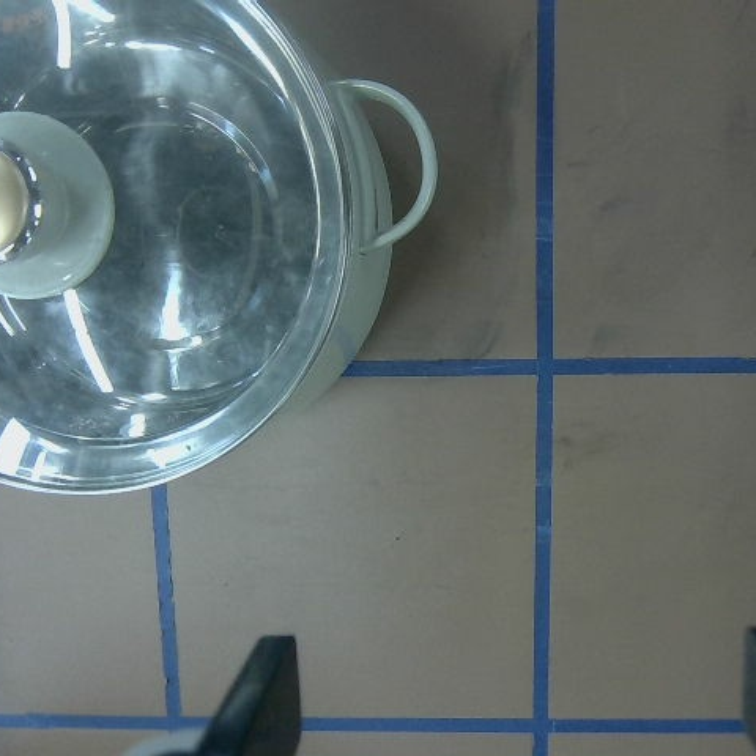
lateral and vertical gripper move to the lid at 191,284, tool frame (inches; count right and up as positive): (-5.7, 3.4)
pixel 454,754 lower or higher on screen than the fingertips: lower
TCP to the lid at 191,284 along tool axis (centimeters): 20.8
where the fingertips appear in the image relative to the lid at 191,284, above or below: below
